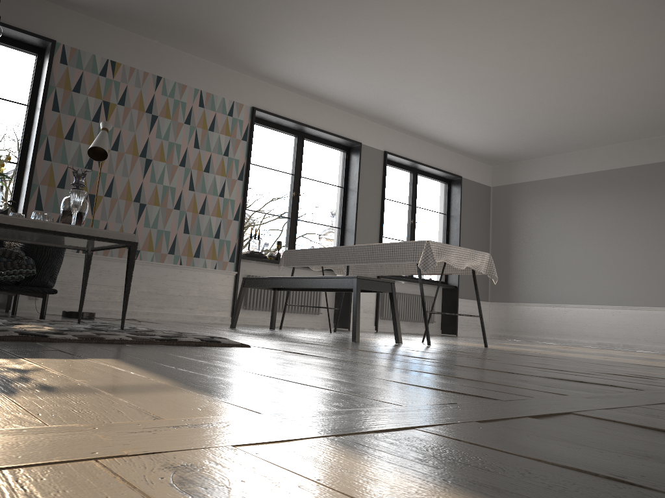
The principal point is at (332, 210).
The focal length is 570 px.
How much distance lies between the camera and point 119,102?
5.99 meters

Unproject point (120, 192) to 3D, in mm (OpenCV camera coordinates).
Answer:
(-2179, -180, 5905)

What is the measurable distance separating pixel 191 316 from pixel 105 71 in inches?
108

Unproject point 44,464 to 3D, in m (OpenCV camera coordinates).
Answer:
(-0.27, 0.24, 0.55)

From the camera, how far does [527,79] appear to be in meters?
6.60

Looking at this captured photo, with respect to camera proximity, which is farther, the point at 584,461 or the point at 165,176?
the point at 165,176

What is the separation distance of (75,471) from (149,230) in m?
5.78

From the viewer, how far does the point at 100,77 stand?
19.3 feet

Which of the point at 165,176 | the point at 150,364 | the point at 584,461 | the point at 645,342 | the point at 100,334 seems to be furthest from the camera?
the point at 645,342

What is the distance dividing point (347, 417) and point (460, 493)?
38 cm

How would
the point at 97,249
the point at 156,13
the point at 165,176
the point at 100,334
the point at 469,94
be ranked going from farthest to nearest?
1. the point at 469,94
2. the point at 165,176
3. the point at 156,13
4. the point at 97,249
5. the point at 100,334

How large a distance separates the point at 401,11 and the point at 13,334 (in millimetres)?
4420

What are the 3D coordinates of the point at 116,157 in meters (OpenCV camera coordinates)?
(-2.22, -0.53, 5.91)

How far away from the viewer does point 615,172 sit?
854cm

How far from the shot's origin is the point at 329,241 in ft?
157

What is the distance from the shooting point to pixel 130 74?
610cm

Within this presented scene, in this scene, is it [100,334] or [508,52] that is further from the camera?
[508,52]

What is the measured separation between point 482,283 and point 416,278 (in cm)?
147

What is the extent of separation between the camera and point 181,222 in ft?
20.7

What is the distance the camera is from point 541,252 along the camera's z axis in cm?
924

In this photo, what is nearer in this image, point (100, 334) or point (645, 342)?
point (100, 334)

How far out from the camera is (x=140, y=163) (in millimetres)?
6073

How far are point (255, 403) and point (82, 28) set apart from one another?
5.80 m
